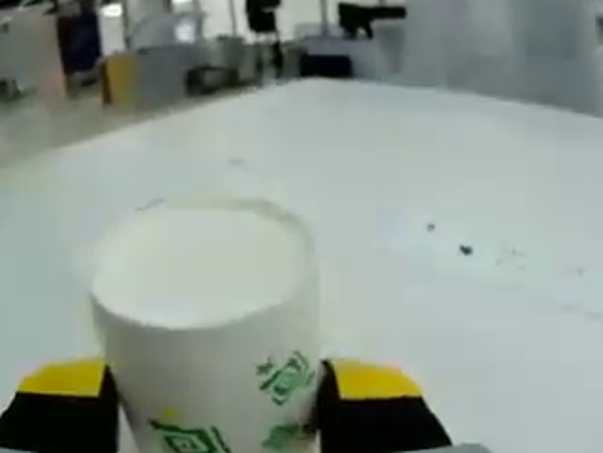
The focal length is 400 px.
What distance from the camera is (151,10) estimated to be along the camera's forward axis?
4.885m

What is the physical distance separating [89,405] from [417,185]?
11.96 inches

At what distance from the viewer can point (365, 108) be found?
619 millimetres

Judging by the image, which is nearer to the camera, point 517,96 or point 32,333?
point 32,333

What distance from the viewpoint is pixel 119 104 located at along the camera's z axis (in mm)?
4847

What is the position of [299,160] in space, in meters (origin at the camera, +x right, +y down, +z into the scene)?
(-0.001, -0.065, 0.394)

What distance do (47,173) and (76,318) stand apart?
28.7cm

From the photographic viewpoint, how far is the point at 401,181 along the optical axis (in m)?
0.340

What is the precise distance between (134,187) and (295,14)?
19.360 ft

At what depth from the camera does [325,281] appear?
21.6 centimetres

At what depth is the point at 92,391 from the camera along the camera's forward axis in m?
0.079

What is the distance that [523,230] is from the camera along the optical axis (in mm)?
255

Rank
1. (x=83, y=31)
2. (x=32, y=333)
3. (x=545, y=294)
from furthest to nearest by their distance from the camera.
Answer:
(x=83, y=31) → (x=545, y=294) → (x=32, y=333)

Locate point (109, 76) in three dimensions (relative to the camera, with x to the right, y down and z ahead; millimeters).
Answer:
(-2567, -2056, 4700)

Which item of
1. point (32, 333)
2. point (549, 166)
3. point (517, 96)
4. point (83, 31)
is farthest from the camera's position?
point (83, 31)

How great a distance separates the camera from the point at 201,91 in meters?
5.187

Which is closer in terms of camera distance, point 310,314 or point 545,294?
point 310,314

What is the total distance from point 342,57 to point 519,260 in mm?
4292

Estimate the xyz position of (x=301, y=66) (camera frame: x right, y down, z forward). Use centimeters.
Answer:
(5.1, -186.5, 444.0)

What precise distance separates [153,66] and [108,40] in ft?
3.268

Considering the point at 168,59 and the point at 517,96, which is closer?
the point at 517,96

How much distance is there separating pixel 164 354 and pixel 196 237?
0.030 m

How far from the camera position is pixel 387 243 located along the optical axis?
24.9 cm
